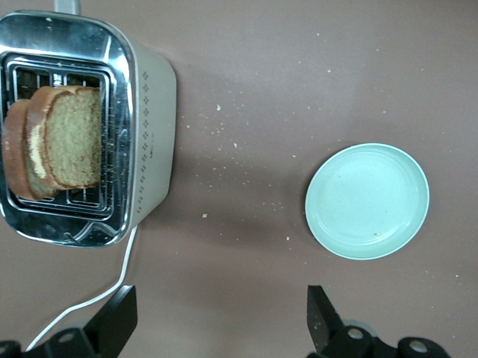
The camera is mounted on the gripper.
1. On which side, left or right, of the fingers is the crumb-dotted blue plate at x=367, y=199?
Right.
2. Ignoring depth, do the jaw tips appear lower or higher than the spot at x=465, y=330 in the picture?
Higher.
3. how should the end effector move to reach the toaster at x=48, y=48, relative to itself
Left 179mm, up 182mm and forward 133mm.
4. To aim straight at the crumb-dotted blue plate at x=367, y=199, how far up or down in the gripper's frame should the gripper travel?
Up 4mm.
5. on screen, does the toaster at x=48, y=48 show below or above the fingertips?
Above.
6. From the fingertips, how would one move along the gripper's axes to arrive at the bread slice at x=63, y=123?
Left 159mm, up 108mm and forward 119mm.
